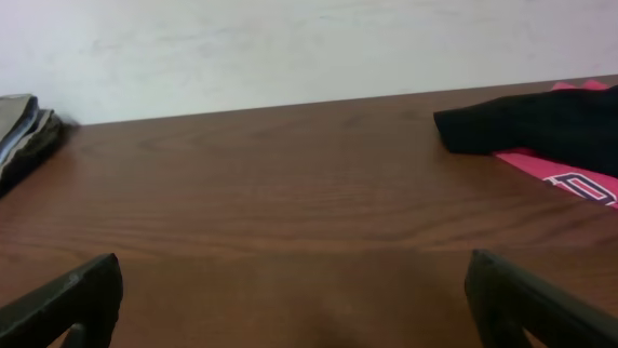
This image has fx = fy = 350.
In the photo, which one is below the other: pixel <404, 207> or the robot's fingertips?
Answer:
the robot's fingertips
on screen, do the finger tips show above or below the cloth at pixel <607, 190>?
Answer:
below
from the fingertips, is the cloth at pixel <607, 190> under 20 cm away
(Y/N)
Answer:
N
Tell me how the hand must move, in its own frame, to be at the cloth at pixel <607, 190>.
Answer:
right: 28.8 cm, then down: 9.3 cm, then forward: 20.4 cm
